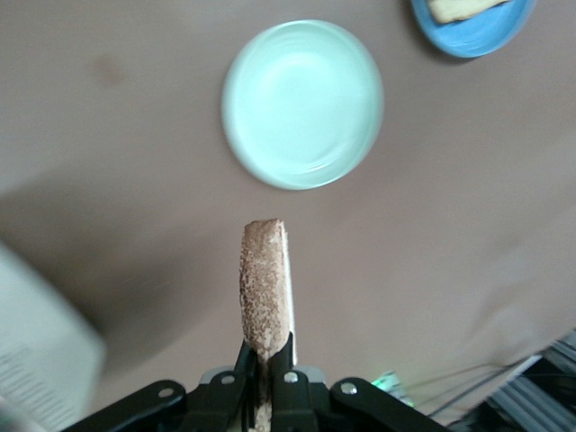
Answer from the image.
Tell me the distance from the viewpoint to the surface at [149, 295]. The surface at [149, 295] sits about 0.470 metres away.
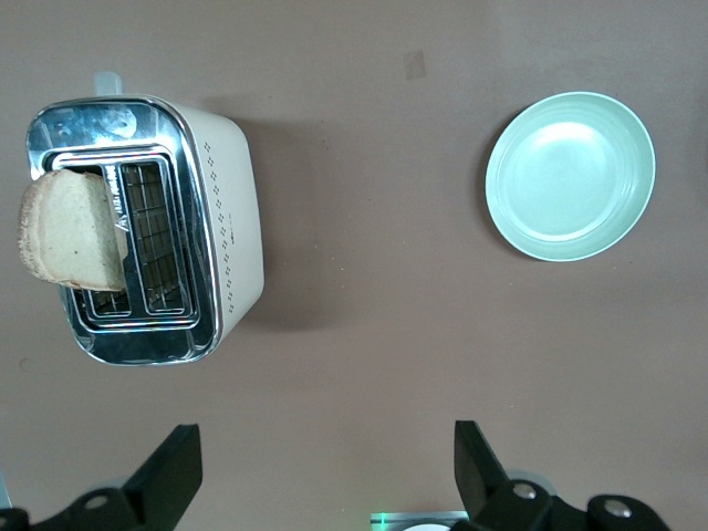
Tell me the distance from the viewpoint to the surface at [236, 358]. The surface at [236, 358] sits about 0.614 metres away.
